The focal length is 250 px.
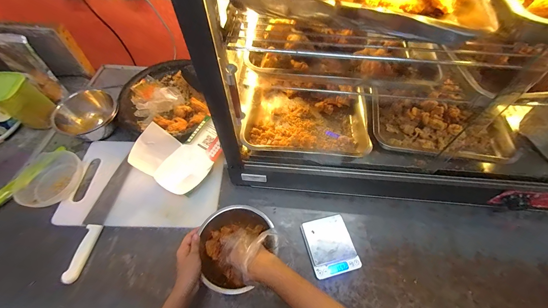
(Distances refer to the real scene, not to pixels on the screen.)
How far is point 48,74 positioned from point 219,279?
873 mm

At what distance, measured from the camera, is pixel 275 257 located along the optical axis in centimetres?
42.3

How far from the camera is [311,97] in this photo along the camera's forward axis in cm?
65.6

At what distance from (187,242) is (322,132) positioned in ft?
1.27

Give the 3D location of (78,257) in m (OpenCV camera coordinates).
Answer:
(-0.443, 0.234, 0.555)

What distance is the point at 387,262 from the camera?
556 mm

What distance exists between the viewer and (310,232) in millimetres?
583

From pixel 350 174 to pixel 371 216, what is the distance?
0.464 ft

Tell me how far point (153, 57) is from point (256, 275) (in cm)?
109.2

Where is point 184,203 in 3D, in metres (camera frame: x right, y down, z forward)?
(-0.233, 0.130, 0.636)

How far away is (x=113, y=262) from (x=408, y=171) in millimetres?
693

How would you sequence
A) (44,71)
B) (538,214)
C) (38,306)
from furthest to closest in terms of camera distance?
(44,71), (538,214), (38,306)

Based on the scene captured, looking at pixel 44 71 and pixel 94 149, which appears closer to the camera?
pixel 94 149

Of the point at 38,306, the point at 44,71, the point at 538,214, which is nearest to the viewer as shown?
the point at 38,306

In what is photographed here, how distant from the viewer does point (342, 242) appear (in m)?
0.56

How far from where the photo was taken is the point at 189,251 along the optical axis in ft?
1.58

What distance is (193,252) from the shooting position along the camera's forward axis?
0.48 m

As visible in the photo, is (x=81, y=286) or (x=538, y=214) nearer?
(x=81, y=286)

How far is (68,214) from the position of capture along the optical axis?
2.044 feet

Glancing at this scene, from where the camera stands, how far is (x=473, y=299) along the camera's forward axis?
1.685 ft

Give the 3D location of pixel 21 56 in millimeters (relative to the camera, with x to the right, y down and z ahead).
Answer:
(-781, -300, 758)

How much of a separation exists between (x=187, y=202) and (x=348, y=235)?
410 mm

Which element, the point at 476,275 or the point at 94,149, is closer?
the point at 476,275
